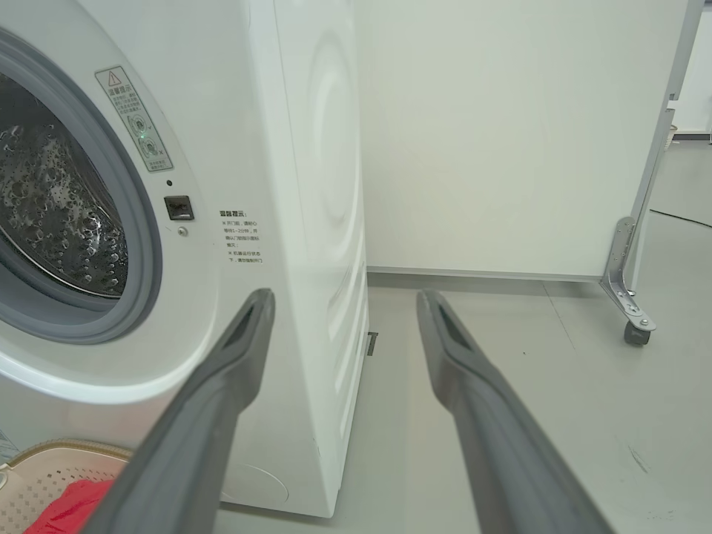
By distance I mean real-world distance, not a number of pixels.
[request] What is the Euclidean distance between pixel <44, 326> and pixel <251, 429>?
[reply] 27.4 cm
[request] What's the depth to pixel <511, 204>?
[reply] 86.9 cm
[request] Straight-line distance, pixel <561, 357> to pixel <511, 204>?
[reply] 35.6 cm
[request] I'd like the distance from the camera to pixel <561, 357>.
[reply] 78.7 cm
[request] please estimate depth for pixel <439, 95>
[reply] 78.4 cm
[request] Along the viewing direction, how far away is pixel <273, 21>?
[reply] 25.7 cm
